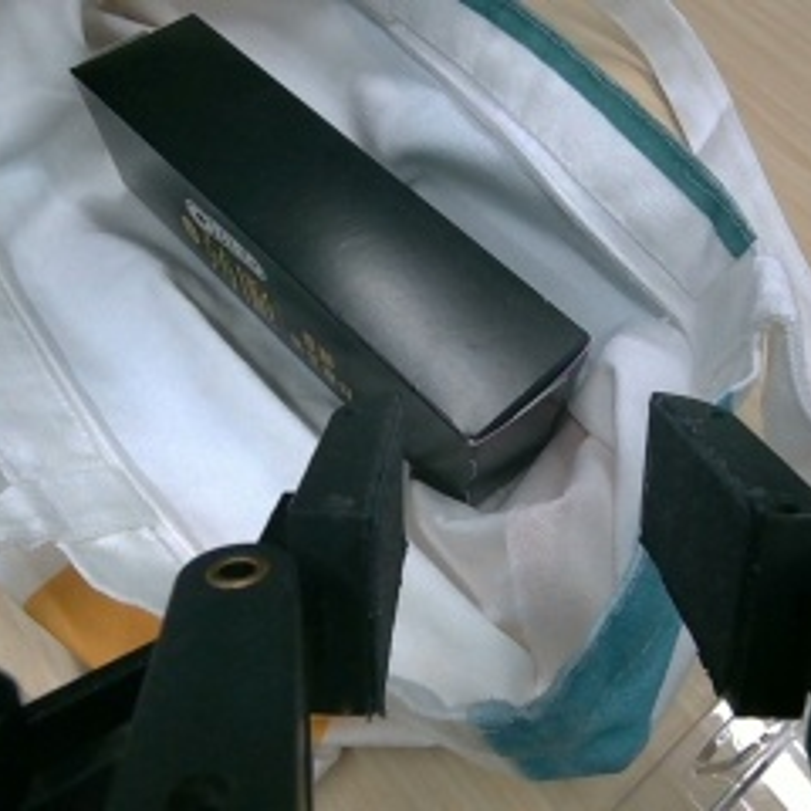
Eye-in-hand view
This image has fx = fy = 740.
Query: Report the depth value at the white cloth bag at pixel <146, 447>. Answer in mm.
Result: 214
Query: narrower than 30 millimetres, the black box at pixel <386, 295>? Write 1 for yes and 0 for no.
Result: 0
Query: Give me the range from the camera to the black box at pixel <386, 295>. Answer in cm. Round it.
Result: 21
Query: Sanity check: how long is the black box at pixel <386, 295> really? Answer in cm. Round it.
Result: 19
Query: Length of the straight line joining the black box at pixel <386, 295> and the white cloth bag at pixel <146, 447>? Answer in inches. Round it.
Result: 3
